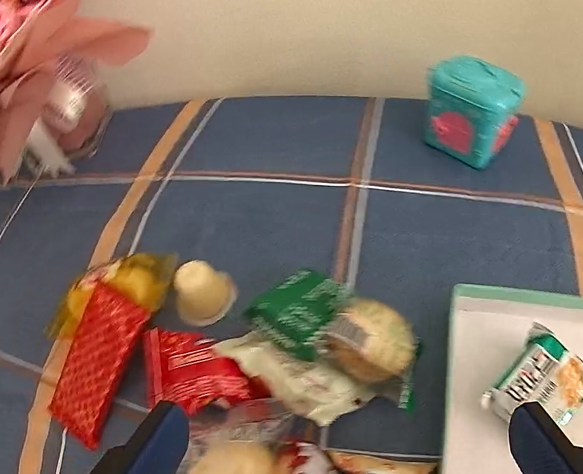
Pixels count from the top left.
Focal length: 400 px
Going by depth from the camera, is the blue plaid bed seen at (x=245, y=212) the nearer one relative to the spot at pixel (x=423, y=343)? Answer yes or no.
No
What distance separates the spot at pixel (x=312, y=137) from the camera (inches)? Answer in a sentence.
Relative to the camera, the spot at pixel (x=312, y=137) sits at a depth of 16.0in.
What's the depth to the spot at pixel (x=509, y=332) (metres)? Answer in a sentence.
The spot at pixel (x=509, y=332) lies at roughly 0.246m from the camera.
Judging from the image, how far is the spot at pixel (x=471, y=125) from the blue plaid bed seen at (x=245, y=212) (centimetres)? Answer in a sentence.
The distance from the spot at pixel (x=471, y=125) to the blue plaid bed seen at (x=245, y=212) is 21.8cm.
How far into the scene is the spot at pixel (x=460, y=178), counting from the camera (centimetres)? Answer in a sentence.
The estimated depth of the spot at pixel (x=460, y=178) from the camera is 34.8cm.
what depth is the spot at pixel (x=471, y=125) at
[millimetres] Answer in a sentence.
From the viewpoint of this photo, the spot at pixel (x=471, y=125) is 324mm away.
